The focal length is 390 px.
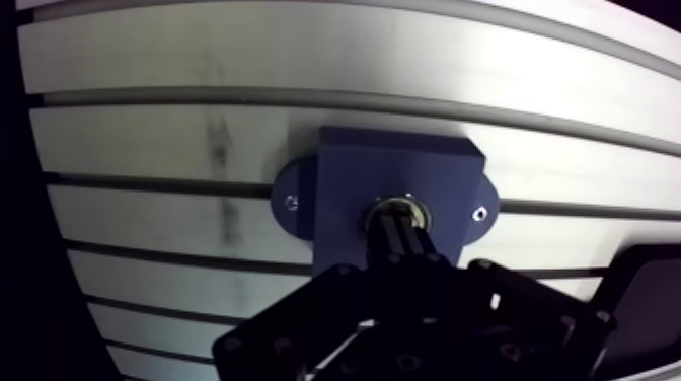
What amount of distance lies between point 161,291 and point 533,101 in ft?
0.817

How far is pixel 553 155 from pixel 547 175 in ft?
0.041

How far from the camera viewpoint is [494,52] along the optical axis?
16.3cm

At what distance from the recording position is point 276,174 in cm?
19.5

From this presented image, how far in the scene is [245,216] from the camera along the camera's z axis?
207 millimetres

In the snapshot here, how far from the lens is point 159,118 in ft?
0.593

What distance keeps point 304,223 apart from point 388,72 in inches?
3.32

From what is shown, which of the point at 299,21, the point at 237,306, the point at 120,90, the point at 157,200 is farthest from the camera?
the point at 237,306

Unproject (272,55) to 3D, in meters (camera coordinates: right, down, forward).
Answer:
(-0.024, -0.063, 0.167)

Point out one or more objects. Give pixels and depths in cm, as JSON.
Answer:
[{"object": "blue housing", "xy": [350, 172], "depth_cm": 16.8}, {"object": "counter", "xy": [203, 62], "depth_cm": 16.8}, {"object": "silvery bearing", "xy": [415, 206], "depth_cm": 17.3}]

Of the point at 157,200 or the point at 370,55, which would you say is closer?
the point at 370,55

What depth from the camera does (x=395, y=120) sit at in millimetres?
181

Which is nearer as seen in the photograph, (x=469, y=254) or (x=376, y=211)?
(x=376, y=211)

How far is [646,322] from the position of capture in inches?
10.00

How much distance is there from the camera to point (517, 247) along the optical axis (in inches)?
8.47

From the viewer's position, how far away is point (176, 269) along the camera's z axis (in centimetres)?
22.7

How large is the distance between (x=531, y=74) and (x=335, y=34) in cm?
9.8

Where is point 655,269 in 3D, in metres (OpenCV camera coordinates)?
(0.261, 0.059, 0.222)
